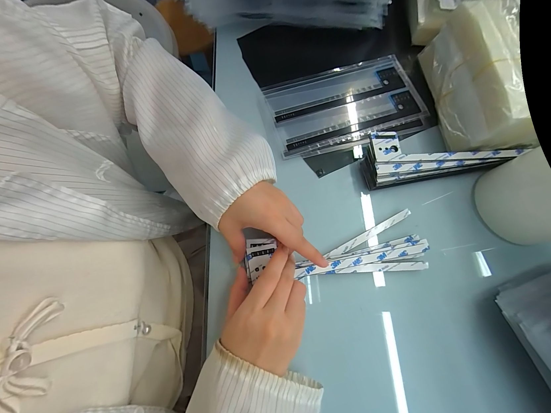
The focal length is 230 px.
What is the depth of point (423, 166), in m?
0.305
